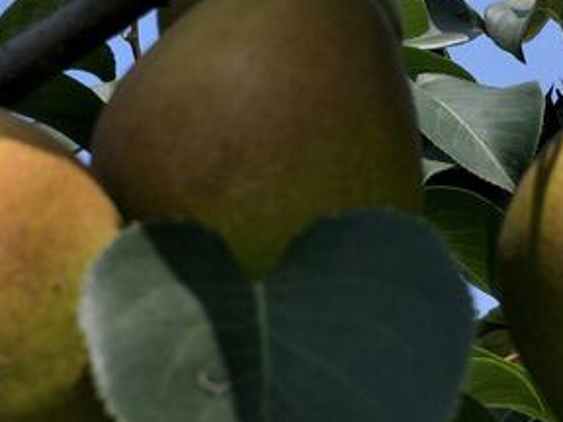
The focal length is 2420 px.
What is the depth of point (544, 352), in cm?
48.1
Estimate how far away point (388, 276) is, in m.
0.41
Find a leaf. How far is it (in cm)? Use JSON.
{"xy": [280, 376], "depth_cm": 40.2}
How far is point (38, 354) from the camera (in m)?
0.42
